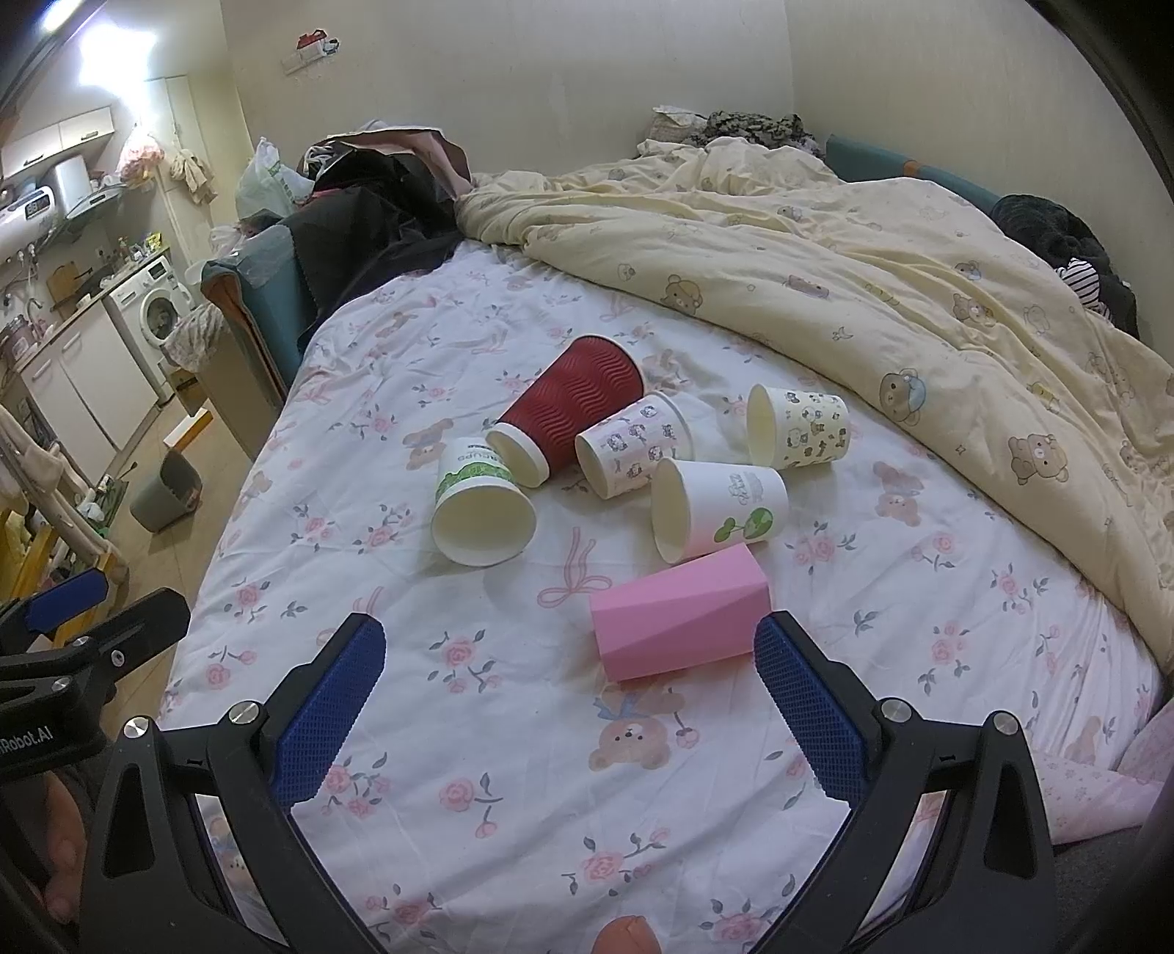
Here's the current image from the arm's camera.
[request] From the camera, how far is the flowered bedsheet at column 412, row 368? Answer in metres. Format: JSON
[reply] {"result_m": 0.506}
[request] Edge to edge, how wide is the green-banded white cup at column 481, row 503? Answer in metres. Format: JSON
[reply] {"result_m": 0.067}
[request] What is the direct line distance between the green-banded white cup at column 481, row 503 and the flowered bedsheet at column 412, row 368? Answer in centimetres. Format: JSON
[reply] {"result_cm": 29.3}
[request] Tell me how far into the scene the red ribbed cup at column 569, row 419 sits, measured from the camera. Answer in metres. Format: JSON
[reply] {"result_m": 0.353}
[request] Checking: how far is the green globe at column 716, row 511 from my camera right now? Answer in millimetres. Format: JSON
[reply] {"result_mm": 268}
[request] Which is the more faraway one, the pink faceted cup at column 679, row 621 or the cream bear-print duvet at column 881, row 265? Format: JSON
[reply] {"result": "cream bear-print duvet"}
